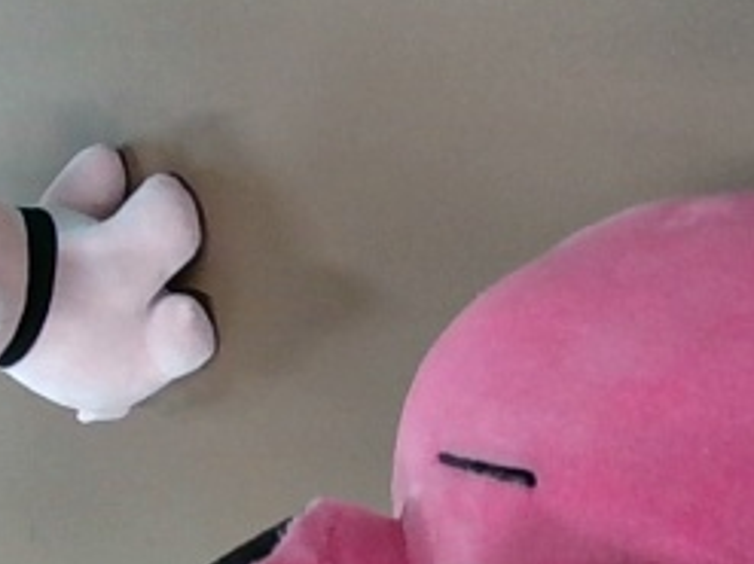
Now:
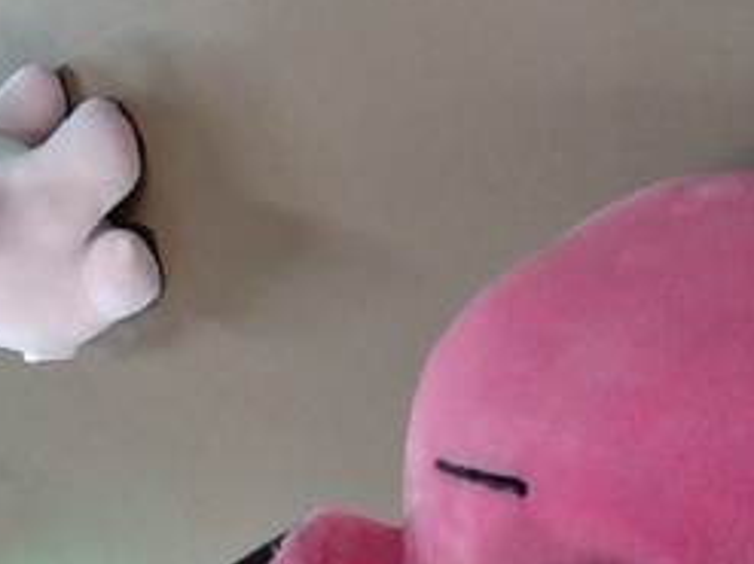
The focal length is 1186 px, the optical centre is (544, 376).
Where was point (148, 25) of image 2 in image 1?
[214, 107]
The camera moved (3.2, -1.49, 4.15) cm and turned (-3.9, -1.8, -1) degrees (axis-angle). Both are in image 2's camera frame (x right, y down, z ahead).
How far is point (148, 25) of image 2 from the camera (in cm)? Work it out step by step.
Match in image 1: (214, 107)
Lens distortion: small
Corrected for the turn = (214, 107) rotated by (3.9, 1.8, 1) degrees = (254, 18)
Shift in x = 254 − 148 = 106 px
Pixels from centre = 254 − 544 = -290 px
Depth = (focal length × move right − pixels from centre × move ahead) / shift = (1186 × 3.2 − (-290) × 4.15) / 106 = (3795.2 − (-1203.5)) / 106 = 4998.7 / 106 = 47.2 cm
